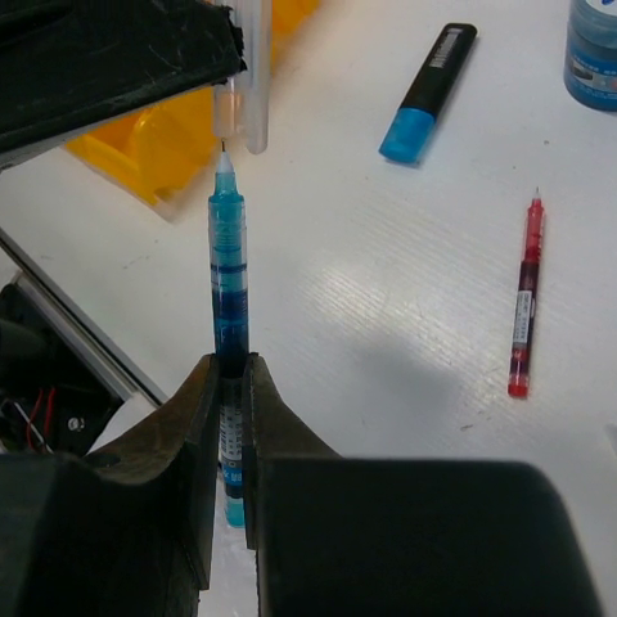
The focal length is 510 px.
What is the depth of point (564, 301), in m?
0.274
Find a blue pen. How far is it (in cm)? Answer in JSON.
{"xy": [225, 205], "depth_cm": 12.0}
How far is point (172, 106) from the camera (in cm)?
37.6
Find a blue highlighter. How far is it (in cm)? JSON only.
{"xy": [414, 122], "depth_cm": 33.4}
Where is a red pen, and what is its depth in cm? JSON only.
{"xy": [528, 277], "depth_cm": 28.0}
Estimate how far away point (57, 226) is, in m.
0.502
